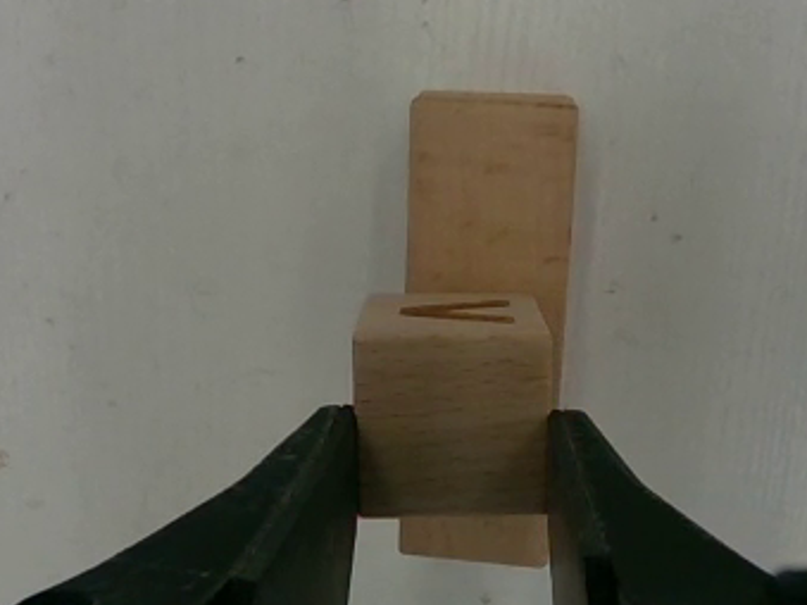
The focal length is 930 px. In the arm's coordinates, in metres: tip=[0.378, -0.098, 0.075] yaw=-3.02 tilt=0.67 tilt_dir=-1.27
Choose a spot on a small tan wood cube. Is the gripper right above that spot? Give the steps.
Small tan wood cube: at (453, 396)
Spot straight below the gripper: (445, 482)
Error right in the image ≈ 0.002 m
Error up in the image ≈ 0.014 m
Image right, in the arm's axes = (cos(yaw), sin(yaw)) = (cos(-3.02), sin(-3.02)) = (-0.993, -0.121)
Image up, in the arm's axes = (-sin(yaw), cos(yaw)) = (0.121, -0.993)
Move = error right × image right + error up × image up = 0.002 × (-0.993, -0.121) + 0.014 × (0.121, -0.993) = (0.000, -0.014) m
New position = tip + move = (0.378, -0.098) + (0.000, -0.014) = (0.378, -0.112) m
Length of the move = √(0.000² + (-0.014)²) = 0.014 m
Lined up (within 0.02 m)? 0.014 < 0.02, so yes
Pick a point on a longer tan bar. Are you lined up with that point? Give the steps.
Longer tan bar: at (493, 189)
Spot straight below the gripper: (445, 482)
Error right in the image ≈ 0.005 m
Error up in the image ≈ 0.046 m
Image right, in the arm's axes = (cos(yaw), sin(yaw)) = (cos(-3.02), sin(-3.02)) = (-0.993, -0.121)
Image up, in the arm's axes = (-sin(yaw), cos(yaw)) = (0.121, -0.993)
Move = error right × image right + error up × image up = 0.005 × (-0.993, -0.121) + 0.046 × (0.121, -0.993) = (0.001, -0.046) m
New position = tip + move = (0.378, -0.098) + (0.001, -0.046) = (0.379, -0.144) m
Length of the move = √(0.001² + (-0.046)²) = 0.046 m
Lined up (within 0.02 m)? 0.046 ≥ 0.02, so no
